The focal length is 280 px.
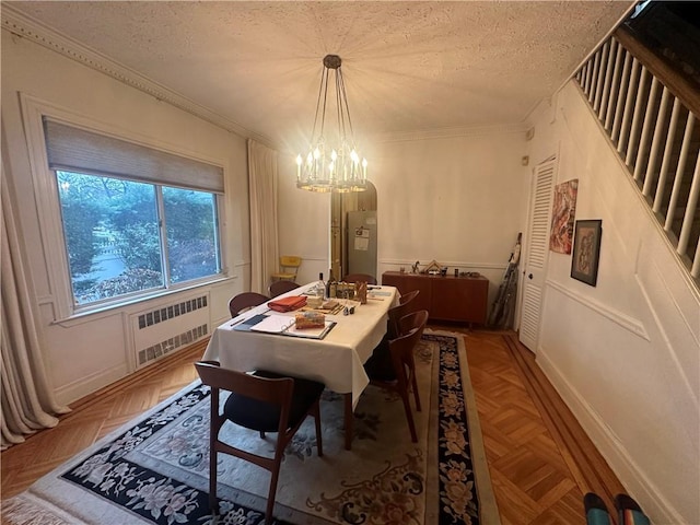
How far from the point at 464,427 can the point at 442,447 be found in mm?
299

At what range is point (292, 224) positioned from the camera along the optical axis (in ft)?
16.5

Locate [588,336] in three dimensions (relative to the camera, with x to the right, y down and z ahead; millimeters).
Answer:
(1840, 568, 2164)

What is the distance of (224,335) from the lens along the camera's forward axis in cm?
180

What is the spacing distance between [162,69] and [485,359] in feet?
14.0

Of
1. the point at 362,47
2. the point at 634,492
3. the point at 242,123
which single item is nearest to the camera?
the point at 634,492

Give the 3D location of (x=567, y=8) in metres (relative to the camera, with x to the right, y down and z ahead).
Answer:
(1.35, -1.58, 1.74)

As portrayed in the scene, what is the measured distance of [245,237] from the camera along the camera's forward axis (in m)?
4.32

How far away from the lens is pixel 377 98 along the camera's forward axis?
3.08 meters

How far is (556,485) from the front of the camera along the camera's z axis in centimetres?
162

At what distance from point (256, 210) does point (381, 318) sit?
9.89 feet

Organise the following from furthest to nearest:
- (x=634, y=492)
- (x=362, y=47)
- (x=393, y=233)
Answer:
(x=393, y=233)
(x=362, y=47)
(x=634, y=492)

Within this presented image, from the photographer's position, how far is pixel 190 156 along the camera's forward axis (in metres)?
3.31

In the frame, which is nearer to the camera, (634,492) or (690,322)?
(690,322)

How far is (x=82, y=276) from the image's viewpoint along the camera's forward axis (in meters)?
2.42

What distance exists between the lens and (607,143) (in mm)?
2029

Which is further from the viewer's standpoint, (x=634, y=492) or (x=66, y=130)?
(x=66, y=130)

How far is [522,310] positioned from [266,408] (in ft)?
11.2

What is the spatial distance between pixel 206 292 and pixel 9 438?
1.98 meters

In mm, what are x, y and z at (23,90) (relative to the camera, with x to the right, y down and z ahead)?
(-2259, -1192, 1944)

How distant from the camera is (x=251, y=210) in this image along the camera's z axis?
14.1 ft

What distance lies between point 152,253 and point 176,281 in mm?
450

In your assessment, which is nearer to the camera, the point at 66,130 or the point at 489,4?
the point at 489,4
